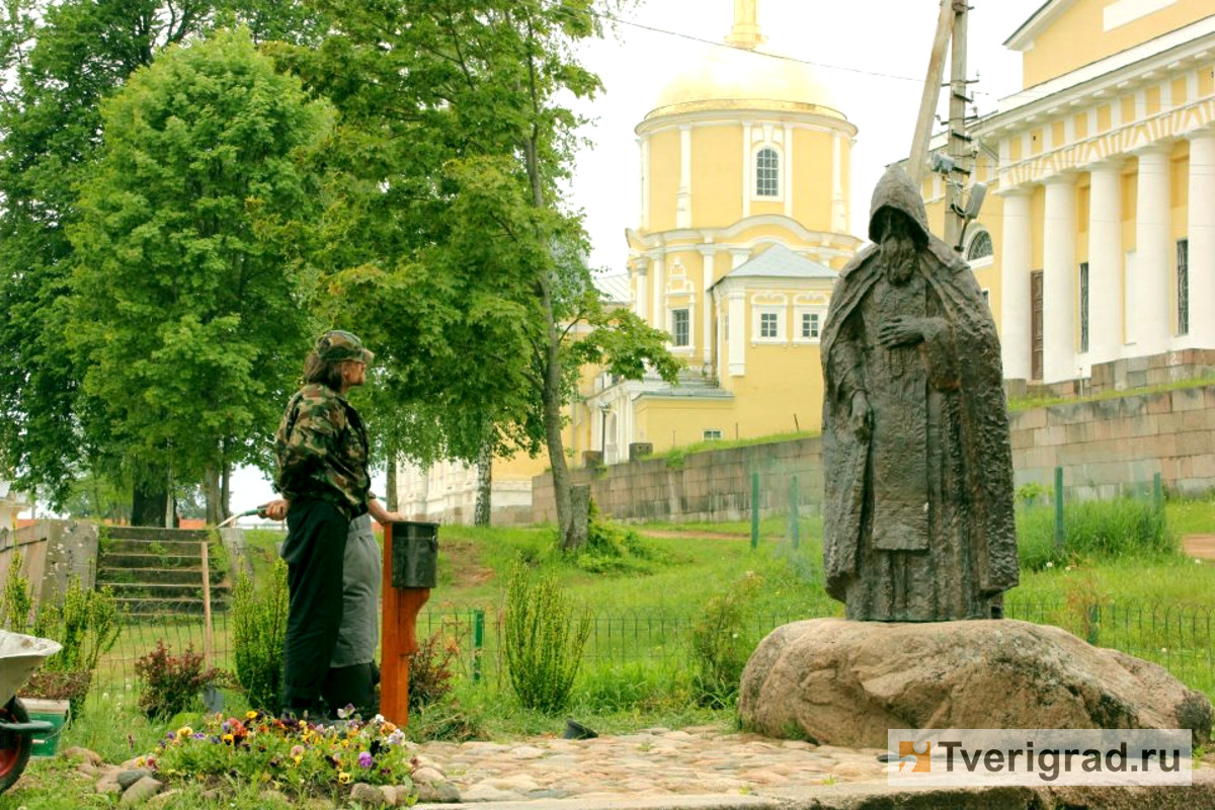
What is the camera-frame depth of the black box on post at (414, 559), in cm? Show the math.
Edge pixels: (414, 521), (414, 589)
Real size across the view: about 34.7 cm
Size in pixels = 589 - 521 = 68 px
Focal length: about 1730 px
Depth = focal length * real size / size in pixels = 1730 * 34.7 / 68 = 882.8 cm
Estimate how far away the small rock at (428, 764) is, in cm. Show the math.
Edge pixels: (411, 762), (443, 767)
Real size across the view: about 14.4 cm
Size in pixels = sqrt((443 - 411)^2 + (767 - 762)^2) = 32 px
Depth = focal length * real size / size in pixels = 1730 * 14.4 / 32 = 778.5 cm
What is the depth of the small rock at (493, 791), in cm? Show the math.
Edge pixels: (460, 797), (520, 794)
Real size across the view: about 24.2 cm
Size in pixels = sqrt((520 - 460)^2 + (797 - 794)^2) = 60 px
Depth = focal length * real size / size in pixels = 1730 * 24.2 / 60 = 697.8 cm
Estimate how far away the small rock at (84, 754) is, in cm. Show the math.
Edge pixels: (62, 751), (102, 760)
Real size across the view: about 18.7 cm
Size in pixels = sqrt((102 - 62)^2 + (760 - 751)^2) = 41 px
Depth = focal length * real size / size in pixels = 1730 * 18.7 / 41 = 789.0 cm
